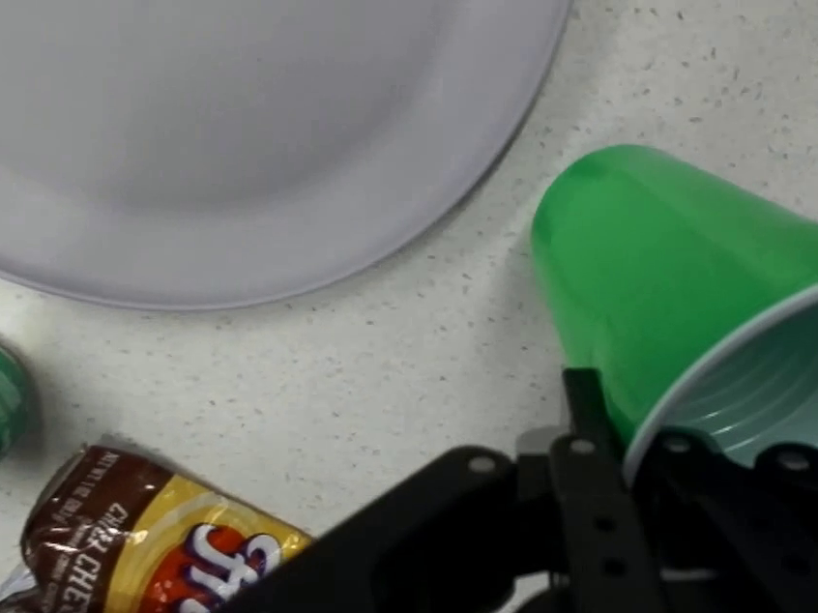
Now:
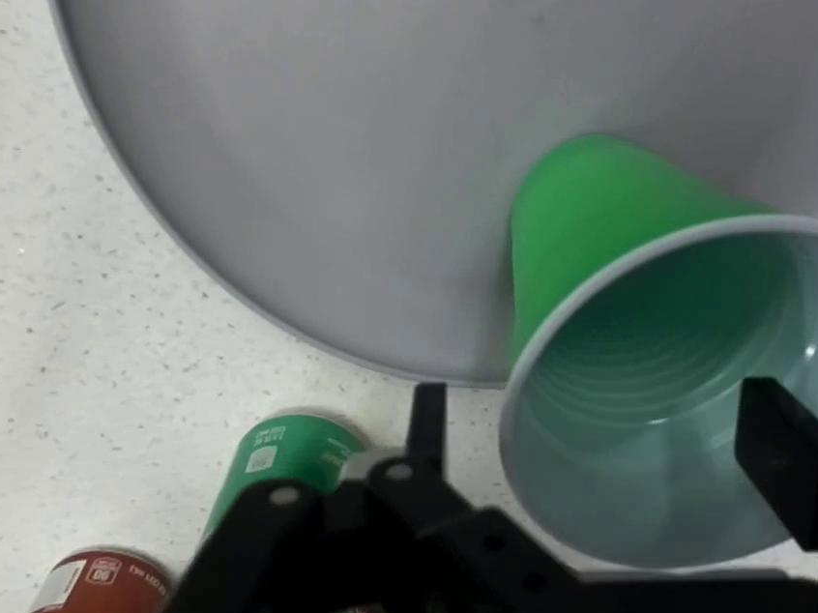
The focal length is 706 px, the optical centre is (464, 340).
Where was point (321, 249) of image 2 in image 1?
out of view
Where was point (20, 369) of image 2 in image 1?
out of view
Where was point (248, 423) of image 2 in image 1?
out of view
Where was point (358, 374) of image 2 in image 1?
[10, 288]
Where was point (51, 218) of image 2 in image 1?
out of view
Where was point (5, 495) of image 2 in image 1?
out of view
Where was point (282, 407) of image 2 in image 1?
out of view
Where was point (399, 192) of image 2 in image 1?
[20, 81]
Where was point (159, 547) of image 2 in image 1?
out of view
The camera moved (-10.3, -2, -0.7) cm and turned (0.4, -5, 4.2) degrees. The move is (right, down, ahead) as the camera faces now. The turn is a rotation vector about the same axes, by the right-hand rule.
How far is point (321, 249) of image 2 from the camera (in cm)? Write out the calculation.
Same point in image 1: out of view, so can't triangulate
Estimated depth: about 24.9 cm
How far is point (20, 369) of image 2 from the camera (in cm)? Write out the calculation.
Same point in image 1: out of view, so can't triangulate
Estimated depth: about 27.2 cm
